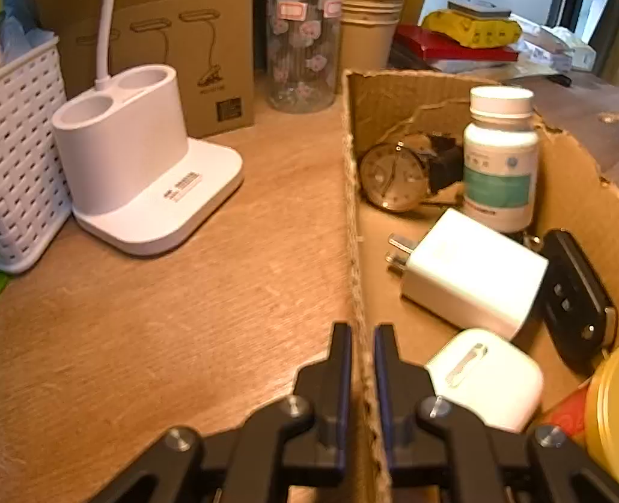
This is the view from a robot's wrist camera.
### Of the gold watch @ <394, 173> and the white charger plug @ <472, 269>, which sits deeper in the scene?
The gold watch

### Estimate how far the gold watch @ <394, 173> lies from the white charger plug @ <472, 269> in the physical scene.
Approx. 77 mm

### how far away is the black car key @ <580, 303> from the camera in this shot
Approx. 130 mm

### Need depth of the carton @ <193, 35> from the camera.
Approx. 225 mm

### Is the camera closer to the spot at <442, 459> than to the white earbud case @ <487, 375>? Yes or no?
Yes

